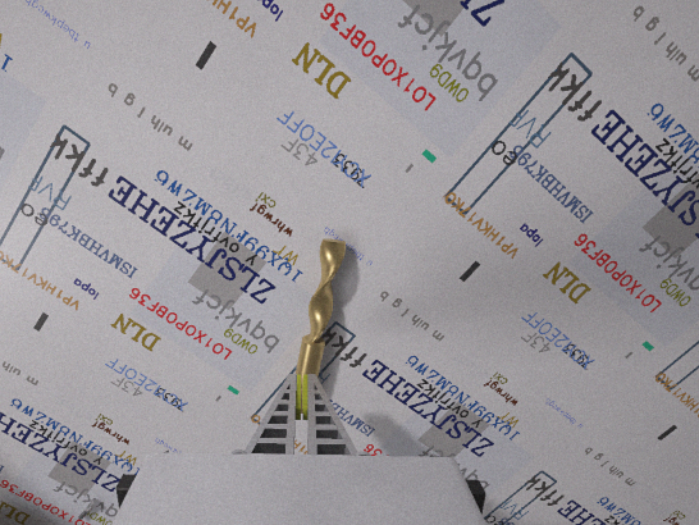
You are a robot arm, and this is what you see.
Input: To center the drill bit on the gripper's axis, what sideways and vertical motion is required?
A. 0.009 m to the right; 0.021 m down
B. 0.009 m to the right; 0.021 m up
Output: B
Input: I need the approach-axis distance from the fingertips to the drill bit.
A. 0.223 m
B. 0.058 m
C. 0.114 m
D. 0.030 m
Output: D
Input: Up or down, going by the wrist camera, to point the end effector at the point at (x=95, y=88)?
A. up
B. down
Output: A
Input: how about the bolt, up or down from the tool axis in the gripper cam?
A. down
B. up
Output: A
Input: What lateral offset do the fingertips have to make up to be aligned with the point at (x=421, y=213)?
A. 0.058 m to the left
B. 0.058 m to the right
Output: B
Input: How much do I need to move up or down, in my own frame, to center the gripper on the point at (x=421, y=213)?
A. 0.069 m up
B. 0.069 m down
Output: A
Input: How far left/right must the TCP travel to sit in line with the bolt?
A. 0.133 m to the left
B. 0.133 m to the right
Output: A
